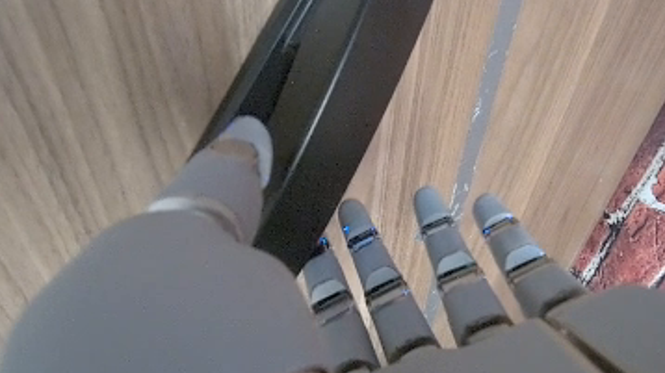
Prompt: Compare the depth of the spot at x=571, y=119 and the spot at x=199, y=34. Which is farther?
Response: The spot at x=571, y=119.

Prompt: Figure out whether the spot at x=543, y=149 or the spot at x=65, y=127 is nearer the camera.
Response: The spot at x=65, y=127.

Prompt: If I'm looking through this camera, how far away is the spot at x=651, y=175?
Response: About 42.4 centimetres.

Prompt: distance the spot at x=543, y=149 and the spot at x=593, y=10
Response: About 9.7 centimetres.

